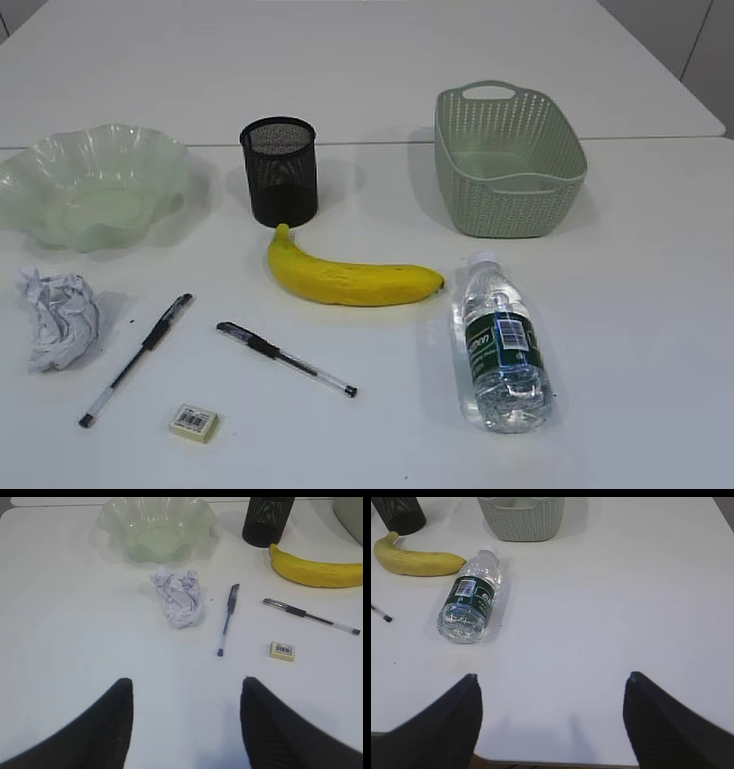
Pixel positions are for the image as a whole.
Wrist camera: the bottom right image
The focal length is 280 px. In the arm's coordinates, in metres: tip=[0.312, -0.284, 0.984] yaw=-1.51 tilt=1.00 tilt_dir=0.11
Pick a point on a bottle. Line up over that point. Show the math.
Bottle: pixel (472, 596)
Where the gripper would land: (561, 753)
Gap right in the image ≈ -0.116 m
Gap up in the image ≈ 0.194 m
Image right, in the arm's axes = (cos(yaw), sin(yaw)) = (cos(-1.51), sin(-1.51)) = (0.061, -0.998)
Image up, in the arm's axes = (-sin(yaw), cos(yaw)) = (0.998, 0.061)
Move = gap right × image right + gap up × image up = -0.116 × (0.061, -0.998) + 0.194 × (0.998, 0.061) = (0.187, 0.128) m
Goal = tip + move = (0.312, -0.284) + (0.187, 0.128) = (0.499, -0.156) m
Length of the move = √(0.187² + 0.128²) = 0.227 m
Lined up before moving (within 0.02 m)? 0.227 ≥ 0.02, so no
